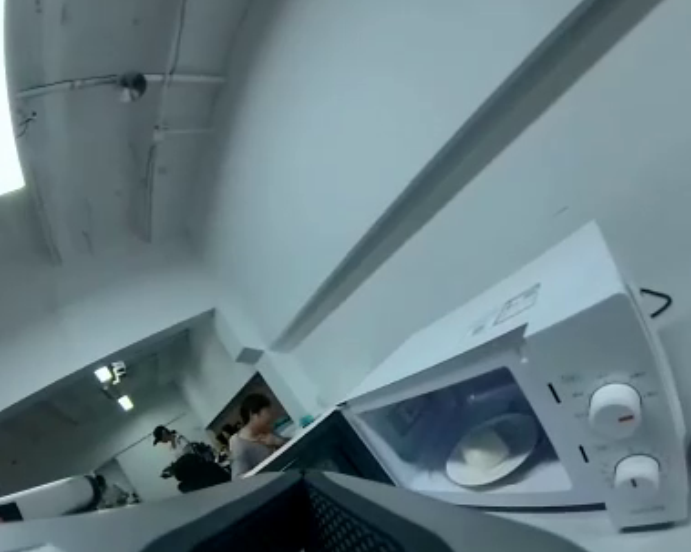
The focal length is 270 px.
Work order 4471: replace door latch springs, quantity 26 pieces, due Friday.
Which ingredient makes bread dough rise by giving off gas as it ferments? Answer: Yeast
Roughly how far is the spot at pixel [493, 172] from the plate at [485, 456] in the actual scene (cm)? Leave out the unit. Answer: 116.0
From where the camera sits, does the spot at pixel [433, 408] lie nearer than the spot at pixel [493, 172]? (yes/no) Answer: Yes.
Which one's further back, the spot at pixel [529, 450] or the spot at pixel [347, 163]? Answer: spot at pixel [347, 163]
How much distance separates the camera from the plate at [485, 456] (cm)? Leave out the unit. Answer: 31.6
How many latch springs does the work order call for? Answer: 26 pieces
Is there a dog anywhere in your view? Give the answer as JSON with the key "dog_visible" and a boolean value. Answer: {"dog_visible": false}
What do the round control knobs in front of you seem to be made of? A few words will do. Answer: White plastic
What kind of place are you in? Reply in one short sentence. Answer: I'm in a large indoor room with pale walls and exposed pipes on the ceiling.
